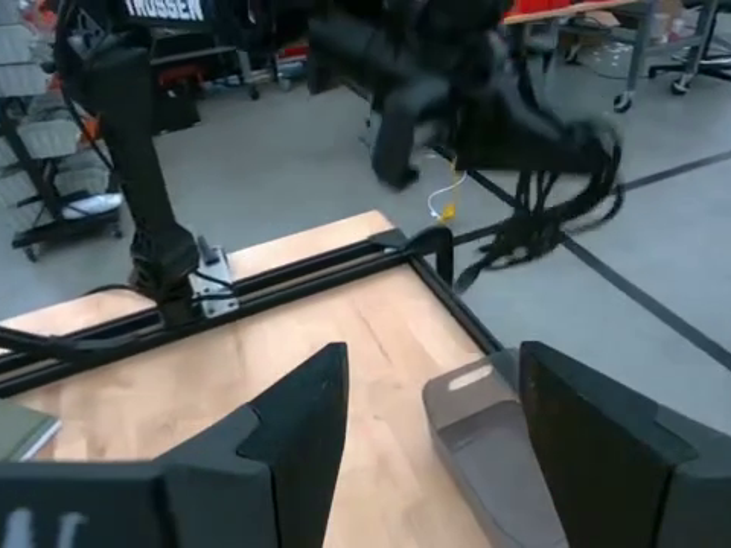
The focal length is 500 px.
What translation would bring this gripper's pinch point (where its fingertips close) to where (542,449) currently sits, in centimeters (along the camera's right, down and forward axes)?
(1.9, 1.4, -1.8)

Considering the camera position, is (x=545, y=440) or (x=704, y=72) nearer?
(x=545, y=440)

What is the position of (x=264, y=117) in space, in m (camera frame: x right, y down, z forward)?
(-0.800, -1.238, 3.934)

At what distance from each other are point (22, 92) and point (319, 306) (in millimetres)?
2238

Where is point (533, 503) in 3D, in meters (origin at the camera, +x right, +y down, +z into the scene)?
(0.167, 0.227, 0.478)

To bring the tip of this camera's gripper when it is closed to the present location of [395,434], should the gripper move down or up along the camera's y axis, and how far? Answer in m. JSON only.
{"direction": "down", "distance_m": 0.167}

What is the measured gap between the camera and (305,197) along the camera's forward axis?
2.813m

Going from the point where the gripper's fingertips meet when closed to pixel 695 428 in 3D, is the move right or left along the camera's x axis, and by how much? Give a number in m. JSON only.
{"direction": "right", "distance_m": 0.030}

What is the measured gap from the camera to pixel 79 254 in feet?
8.337

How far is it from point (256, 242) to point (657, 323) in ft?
5.930

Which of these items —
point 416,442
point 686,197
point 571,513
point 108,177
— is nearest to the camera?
point 571,513

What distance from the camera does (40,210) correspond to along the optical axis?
253.7 centimetres

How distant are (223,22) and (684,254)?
229.1 centimetres

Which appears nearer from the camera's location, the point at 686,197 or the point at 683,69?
the point at 686,197

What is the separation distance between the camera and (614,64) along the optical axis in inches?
158.97

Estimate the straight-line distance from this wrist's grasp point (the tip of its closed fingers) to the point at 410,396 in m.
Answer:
0.518

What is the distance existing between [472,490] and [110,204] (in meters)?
2.661

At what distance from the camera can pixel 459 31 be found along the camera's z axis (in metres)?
0.285

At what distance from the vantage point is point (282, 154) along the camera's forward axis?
3306mm

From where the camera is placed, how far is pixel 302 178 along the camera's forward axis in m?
2.992

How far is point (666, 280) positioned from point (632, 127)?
162.9 cm

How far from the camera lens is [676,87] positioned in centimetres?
347.4

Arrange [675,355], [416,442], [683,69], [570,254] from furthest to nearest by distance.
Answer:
[683,69] → [570,254] → [675,355] → [416,442]

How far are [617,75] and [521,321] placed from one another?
9.889 ft

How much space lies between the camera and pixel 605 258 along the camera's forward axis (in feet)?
6.959

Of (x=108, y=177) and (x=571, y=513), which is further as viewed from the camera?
(x=108, y=177)

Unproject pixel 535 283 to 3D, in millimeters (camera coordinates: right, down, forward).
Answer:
(714, 42, 2037)
